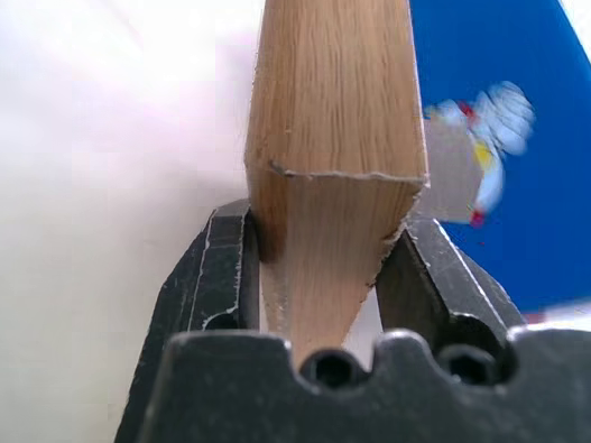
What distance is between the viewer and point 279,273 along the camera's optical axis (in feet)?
0.32

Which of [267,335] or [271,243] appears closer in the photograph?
[267,335]

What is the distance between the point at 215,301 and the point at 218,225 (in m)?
0.02

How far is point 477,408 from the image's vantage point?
5.6cm

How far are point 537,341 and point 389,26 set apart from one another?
63mm

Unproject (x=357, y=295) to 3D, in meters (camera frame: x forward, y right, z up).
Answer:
(0.105, 0.014, -0.017)

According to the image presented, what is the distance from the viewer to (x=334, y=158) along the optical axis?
2.86 inches

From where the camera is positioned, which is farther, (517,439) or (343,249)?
(343,249)

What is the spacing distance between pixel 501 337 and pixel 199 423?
0.142 feet

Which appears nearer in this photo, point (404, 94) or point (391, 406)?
point (391, 406)

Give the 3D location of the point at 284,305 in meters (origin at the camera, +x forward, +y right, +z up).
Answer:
(0.115, -0.003, -0.022)

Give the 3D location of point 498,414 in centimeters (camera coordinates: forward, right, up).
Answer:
(5.5, 2.5, -2.3)

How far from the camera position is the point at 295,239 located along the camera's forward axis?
0.274 feet

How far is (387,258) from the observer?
9.1 centimetres

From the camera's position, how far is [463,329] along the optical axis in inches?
2.60

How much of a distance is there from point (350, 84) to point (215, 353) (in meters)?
0.05

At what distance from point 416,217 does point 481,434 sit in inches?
1.85

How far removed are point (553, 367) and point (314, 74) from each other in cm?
5.9

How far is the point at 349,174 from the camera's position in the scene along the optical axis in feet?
0.23

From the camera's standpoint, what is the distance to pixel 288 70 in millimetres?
81

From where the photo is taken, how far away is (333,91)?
0.08m
